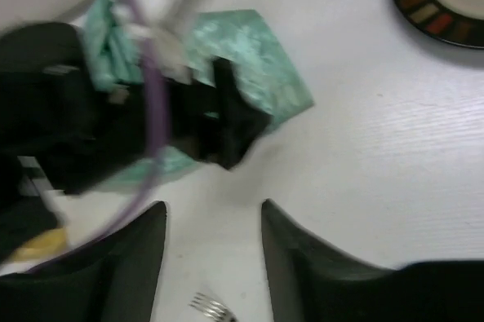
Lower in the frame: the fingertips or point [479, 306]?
point [479, 306]
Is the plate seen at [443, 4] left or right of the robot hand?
right
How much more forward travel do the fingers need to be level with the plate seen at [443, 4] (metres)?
0.235 m
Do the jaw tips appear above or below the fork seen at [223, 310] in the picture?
above
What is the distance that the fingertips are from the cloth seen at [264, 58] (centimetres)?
30.6 cm
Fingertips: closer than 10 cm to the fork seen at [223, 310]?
no
